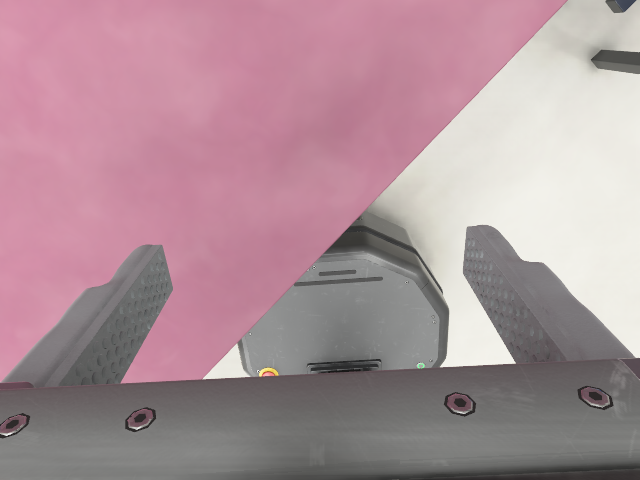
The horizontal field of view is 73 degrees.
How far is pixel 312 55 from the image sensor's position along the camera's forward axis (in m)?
0.215

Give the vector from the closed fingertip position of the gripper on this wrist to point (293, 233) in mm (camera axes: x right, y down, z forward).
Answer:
(-14, -11, 93)

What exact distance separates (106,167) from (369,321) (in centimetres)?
83.2

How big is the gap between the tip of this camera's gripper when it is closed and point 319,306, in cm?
83.6

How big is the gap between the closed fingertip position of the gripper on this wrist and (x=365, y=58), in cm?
11.2

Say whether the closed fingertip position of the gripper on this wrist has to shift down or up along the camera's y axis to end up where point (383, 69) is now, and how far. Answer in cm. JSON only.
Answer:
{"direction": "up", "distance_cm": 9.2}

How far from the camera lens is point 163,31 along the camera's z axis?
0.689 ft

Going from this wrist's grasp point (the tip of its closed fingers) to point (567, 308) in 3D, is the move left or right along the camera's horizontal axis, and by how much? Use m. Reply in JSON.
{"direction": "right", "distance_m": 0.064}

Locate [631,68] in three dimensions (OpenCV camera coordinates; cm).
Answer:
(63.3, -34.8, 88.4)

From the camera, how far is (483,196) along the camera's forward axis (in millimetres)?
1149

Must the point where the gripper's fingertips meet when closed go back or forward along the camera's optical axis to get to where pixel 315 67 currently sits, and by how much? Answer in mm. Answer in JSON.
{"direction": "forward", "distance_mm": 54}

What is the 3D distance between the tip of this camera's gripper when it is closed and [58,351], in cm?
8.7

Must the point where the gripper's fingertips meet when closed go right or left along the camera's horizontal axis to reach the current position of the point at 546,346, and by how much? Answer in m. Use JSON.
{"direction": "right", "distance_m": 0.055}

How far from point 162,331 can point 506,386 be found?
25.8cm

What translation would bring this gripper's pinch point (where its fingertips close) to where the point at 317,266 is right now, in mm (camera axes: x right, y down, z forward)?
(-3, 50, 779)

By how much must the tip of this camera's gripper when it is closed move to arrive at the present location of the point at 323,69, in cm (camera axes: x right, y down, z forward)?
(0.4, -9.2, 5.4)

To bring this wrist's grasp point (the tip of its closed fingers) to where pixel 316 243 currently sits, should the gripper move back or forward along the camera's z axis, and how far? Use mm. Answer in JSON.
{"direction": "forward", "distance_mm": 96}

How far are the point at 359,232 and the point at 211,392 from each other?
926 mm

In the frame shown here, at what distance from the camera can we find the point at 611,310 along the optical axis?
1308 mm

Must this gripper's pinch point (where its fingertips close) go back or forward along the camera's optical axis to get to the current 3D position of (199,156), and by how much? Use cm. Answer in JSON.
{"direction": "forward", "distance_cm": 7.3}
